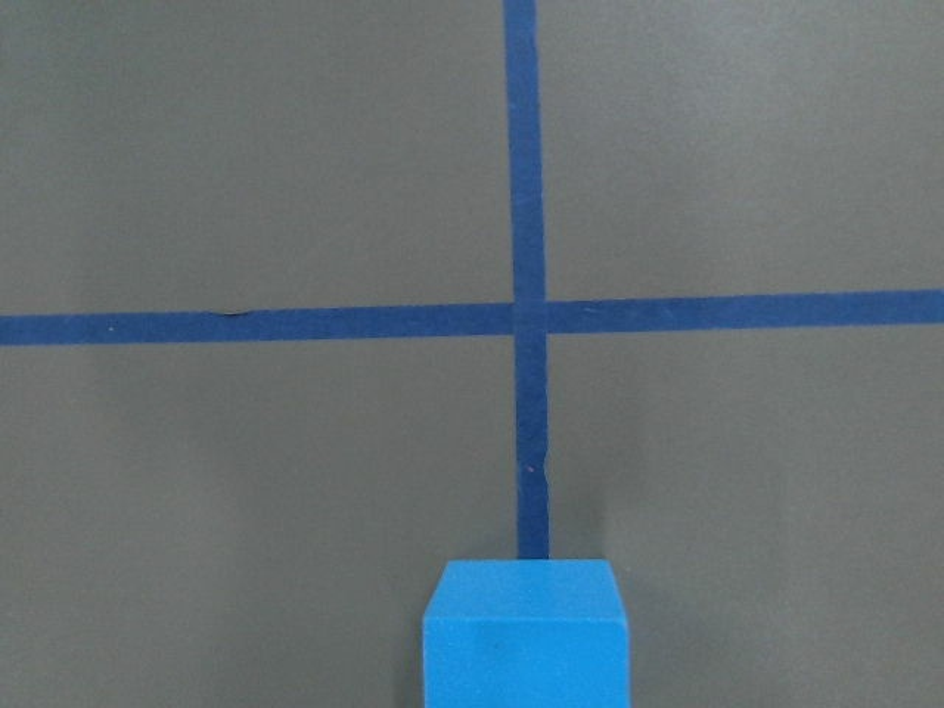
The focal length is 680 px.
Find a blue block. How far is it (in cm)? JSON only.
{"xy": [519, 633], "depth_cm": 16.4}
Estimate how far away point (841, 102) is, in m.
0.203
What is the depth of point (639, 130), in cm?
20.8
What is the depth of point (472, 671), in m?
0.164
